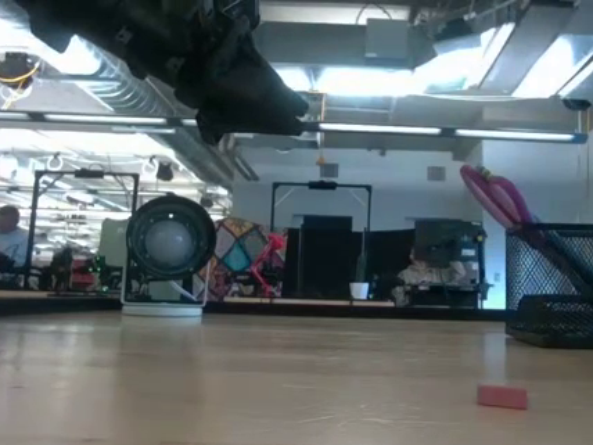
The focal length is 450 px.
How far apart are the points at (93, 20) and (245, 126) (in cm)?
13.2
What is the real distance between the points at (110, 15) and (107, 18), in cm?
0.3
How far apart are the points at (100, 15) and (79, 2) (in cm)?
1.7
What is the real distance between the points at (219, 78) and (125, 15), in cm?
8.7
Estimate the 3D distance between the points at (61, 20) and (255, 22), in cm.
15.1
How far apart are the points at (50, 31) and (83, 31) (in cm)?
2.7
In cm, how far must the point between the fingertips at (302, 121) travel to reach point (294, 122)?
1.6
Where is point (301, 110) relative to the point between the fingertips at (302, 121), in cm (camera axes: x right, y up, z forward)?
0.1, 0.3, -1.9
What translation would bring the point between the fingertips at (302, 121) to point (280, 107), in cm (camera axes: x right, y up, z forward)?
-1.4, 0.3, -2.6
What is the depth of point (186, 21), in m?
0.276
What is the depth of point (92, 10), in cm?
33.7
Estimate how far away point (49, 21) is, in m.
0.345
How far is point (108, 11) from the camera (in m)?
0.336
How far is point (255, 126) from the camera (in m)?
0.387
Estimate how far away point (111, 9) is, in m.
0.336
